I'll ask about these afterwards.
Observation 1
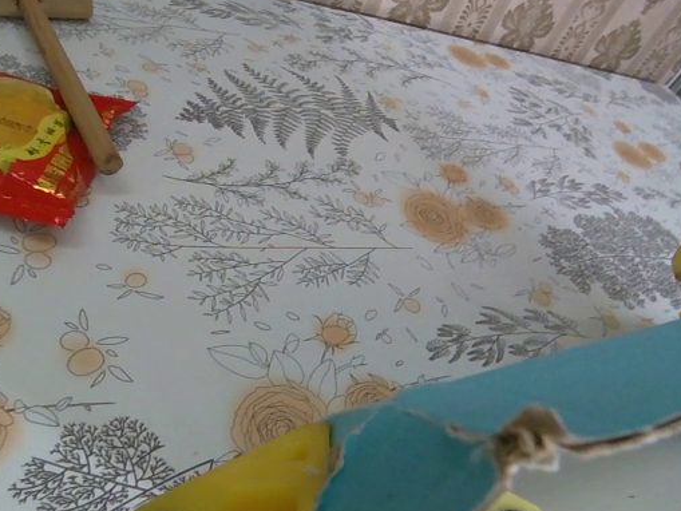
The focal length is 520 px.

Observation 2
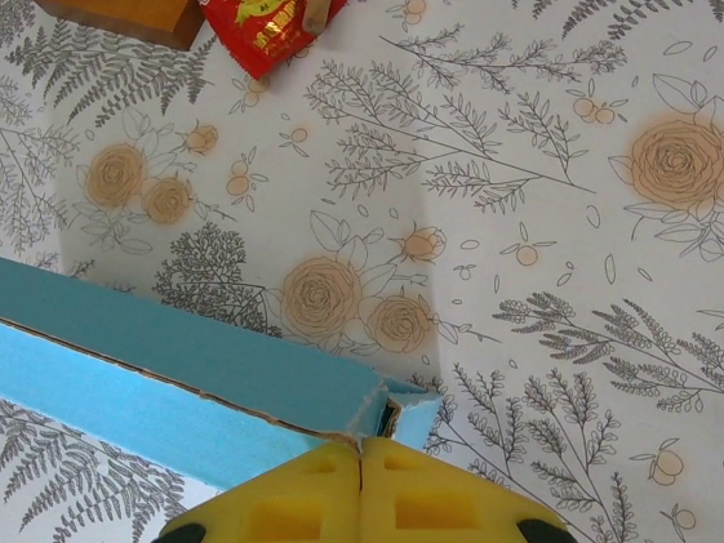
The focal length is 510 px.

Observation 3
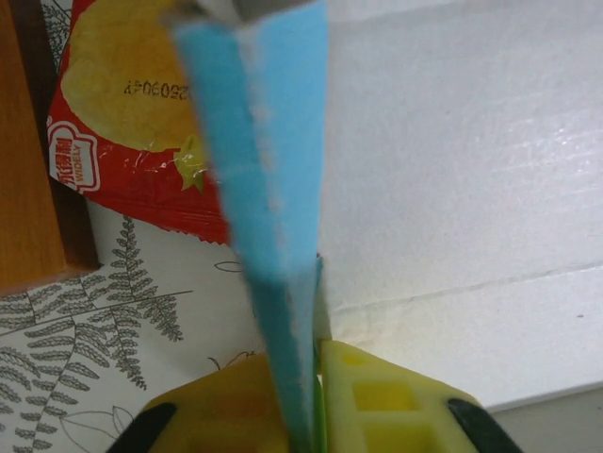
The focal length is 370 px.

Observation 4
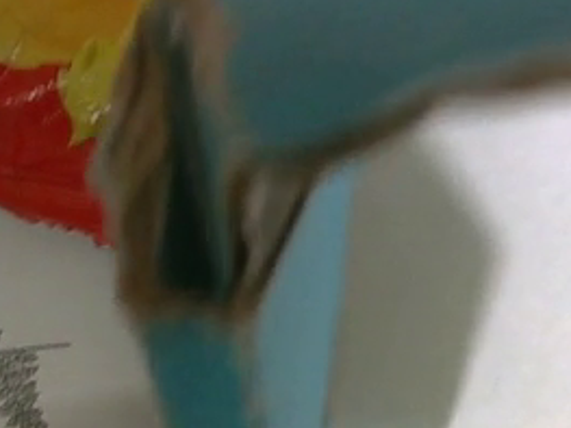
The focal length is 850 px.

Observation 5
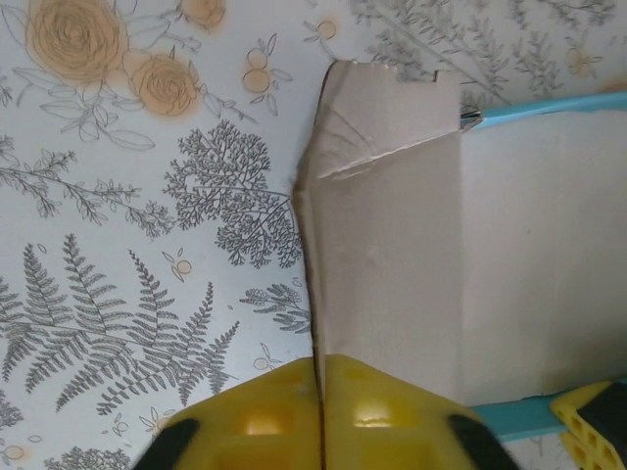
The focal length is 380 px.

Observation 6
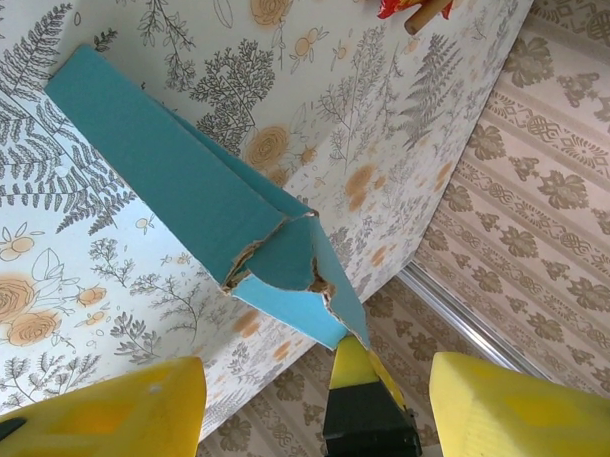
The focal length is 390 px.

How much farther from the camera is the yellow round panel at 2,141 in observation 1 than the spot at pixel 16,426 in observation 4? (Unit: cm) 7.4 cm.
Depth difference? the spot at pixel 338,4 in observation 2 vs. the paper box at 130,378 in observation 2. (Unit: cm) 17.7 cm.
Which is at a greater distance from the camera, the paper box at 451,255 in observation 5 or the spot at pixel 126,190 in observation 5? The paper box at 451,255 in observation 5.
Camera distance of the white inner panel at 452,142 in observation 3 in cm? 12.6 cm.
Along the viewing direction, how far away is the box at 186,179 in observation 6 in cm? 13.4 cm.
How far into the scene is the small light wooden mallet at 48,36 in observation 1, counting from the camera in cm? 27.7 cm.
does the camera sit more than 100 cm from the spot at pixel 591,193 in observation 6 No.
